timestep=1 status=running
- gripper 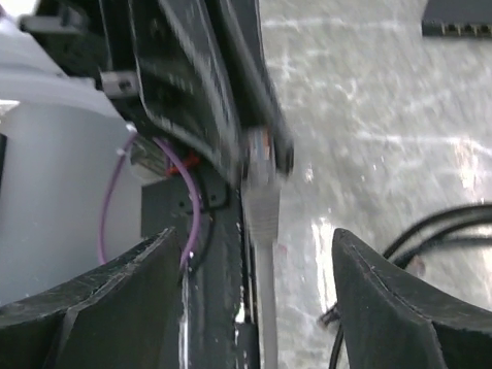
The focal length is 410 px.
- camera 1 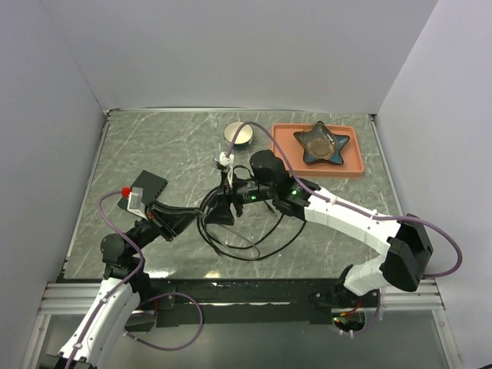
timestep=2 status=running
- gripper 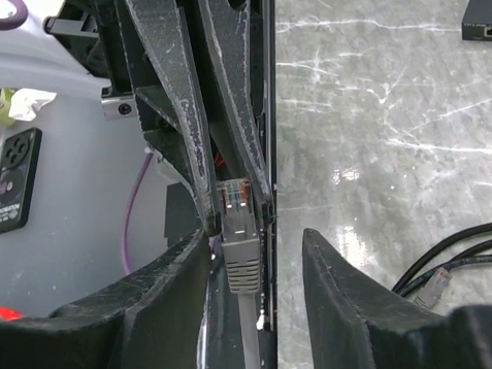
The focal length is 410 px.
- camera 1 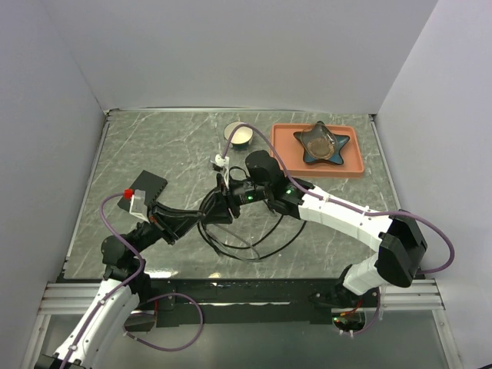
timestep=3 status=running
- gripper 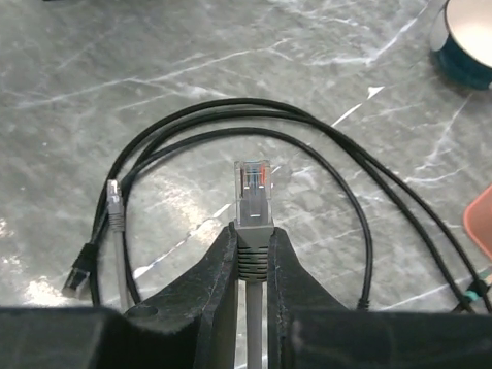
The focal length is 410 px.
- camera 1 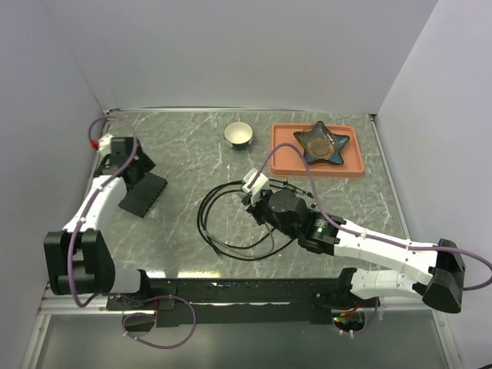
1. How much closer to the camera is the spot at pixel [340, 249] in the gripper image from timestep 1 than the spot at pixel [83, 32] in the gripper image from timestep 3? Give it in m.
0.30 m
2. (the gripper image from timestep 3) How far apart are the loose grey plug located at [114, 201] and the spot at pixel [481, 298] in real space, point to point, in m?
Approx. 0.34 m
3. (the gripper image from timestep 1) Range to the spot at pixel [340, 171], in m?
Approx. 0.40 m
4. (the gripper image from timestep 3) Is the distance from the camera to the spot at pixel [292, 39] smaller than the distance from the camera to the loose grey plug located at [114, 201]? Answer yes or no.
No
